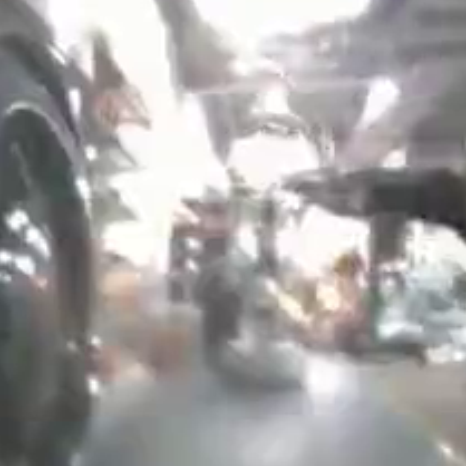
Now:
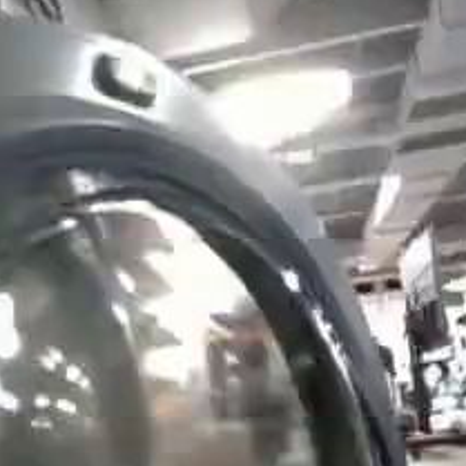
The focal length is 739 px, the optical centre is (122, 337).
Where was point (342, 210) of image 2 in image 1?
[329, 110]
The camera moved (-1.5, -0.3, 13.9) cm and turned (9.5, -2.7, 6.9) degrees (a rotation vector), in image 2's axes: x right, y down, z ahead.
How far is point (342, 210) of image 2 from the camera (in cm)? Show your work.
Match in image 1: (329, 110)
Lens distortion: small
Without the rotation = (329, 110) rotated by (-9.5, 2.7, -6.9) degrees = (337, 212)
Shift in x = 337 - 342 = -5 px, too small to triangulate
Depth by eye ≈ 820.4 cm
